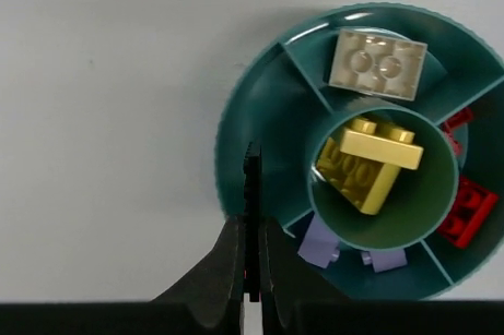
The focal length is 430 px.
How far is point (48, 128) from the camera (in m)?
0.303
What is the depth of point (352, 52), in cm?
24.1
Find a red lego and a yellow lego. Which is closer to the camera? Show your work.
Red lego: at (475, 201), depth ≈ 21.5 cm
Yellow lego: at (363, 138), depth ≈ 17.6 cm
Compare the depths: 17.6 < 21.5
Answer: yellow lego
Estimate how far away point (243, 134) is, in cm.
25.6
